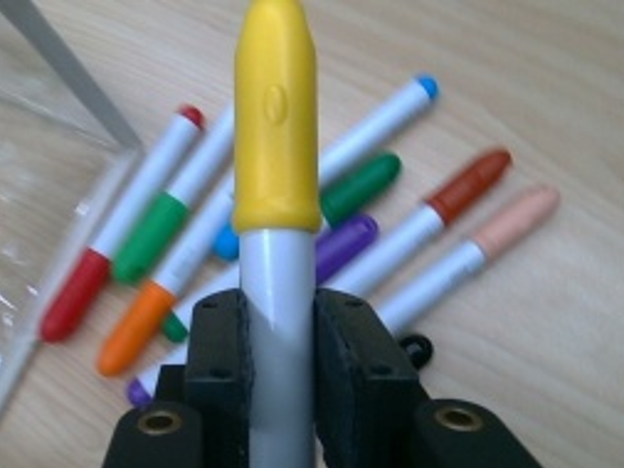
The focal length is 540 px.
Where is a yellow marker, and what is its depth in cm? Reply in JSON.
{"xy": [275, 89], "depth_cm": 10.8}
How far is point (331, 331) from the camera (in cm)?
9.0
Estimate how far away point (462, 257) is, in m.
0.237
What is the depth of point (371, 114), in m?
0.271
